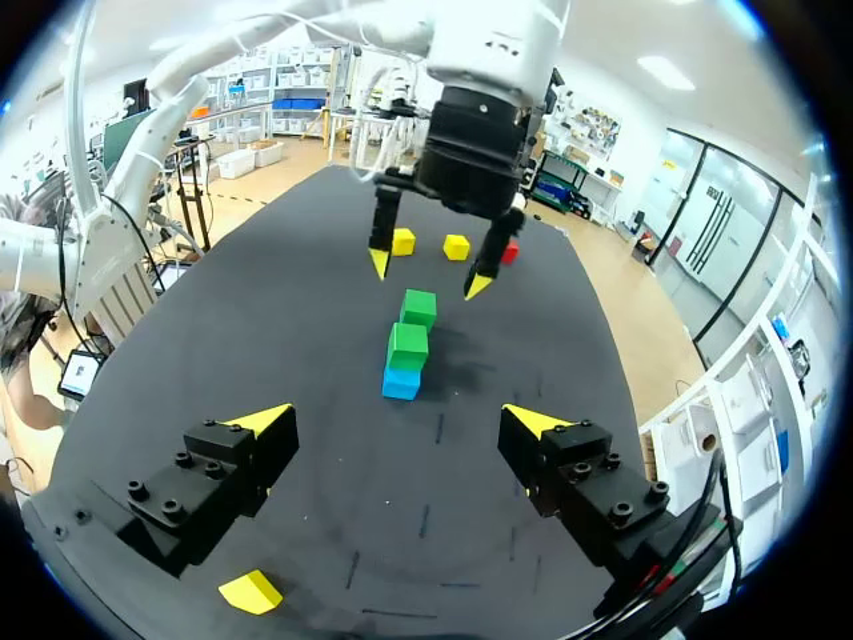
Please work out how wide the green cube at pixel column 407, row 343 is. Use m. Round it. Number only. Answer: 0.03
